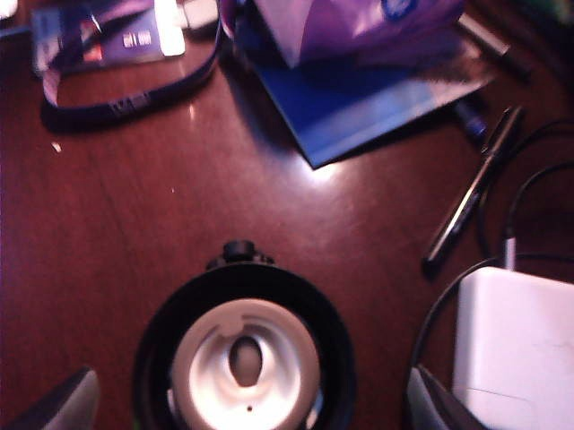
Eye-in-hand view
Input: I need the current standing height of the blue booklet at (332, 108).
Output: 1.7 cm
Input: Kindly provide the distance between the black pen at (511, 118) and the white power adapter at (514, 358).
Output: 16.9 cm
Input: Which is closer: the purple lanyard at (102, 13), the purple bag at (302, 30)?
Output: the purple bag
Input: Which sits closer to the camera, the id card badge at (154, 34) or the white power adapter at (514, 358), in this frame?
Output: the white power adapter
